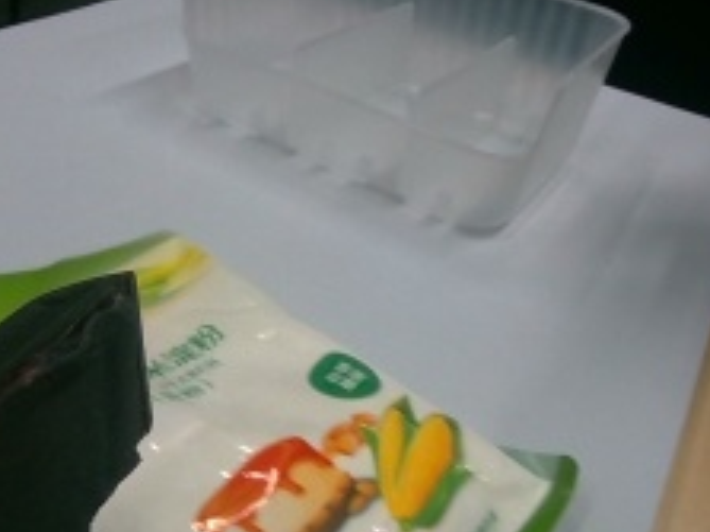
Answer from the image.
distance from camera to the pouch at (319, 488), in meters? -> about 0.194 m
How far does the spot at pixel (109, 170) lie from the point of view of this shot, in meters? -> about 0.378 m
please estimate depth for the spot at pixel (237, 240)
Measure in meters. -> about 0.341 m
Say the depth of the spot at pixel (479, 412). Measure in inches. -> about 10.6 in
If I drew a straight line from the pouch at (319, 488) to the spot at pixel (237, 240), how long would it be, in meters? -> about 0.171 m
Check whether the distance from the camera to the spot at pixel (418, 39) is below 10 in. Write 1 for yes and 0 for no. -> 0
